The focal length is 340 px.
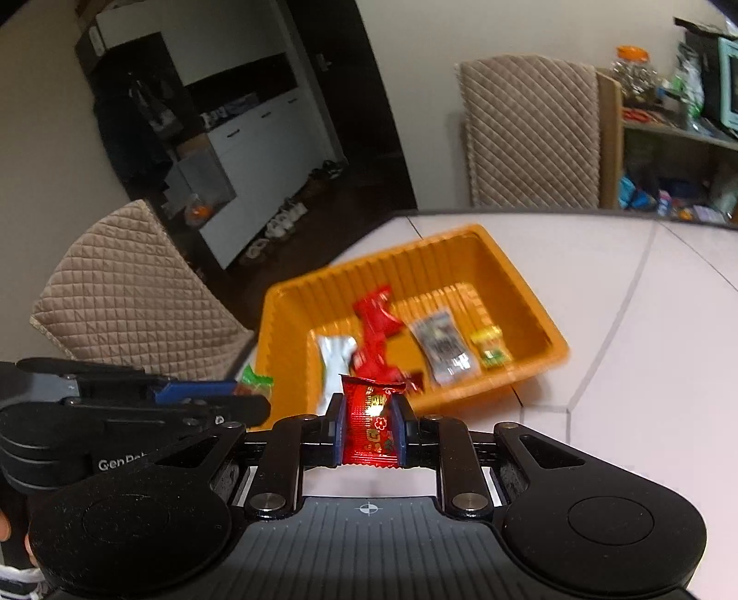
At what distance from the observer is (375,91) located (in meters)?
2.422

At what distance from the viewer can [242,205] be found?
2189mm

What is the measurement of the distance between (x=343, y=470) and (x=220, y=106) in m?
2.496

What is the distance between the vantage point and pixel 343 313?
42.8 centimetres

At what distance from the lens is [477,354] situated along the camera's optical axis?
33.7cm

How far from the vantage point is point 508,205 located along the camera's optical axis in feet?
3.441

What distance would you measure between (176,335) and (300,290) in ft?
2.129

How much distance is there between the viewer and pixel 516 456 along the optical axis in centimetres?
7.1

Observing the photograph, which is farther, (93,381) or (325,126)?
(325,126)

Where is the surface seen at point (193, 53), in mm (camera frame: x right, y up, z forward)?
(-1138, 1729, 1525)

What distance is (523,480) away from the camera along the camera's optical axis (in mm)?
63

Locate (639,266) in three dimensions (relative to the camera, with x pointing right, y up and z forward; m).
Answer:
(0.359, 0.069, 0.348)

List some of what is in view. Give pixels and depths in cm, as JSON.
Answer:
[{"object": "red foil packet", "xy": [371, 424], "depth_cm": 13.6}]

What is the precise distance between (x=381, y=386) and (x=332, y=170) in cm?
306.0

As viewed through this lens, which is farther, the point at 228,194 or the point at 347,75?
the point at 347,75

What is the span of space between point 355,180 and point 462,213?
2.390 m

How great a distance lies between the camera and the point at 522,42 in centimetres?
78.9

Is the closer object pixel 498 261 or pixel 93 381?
pixel 93 381
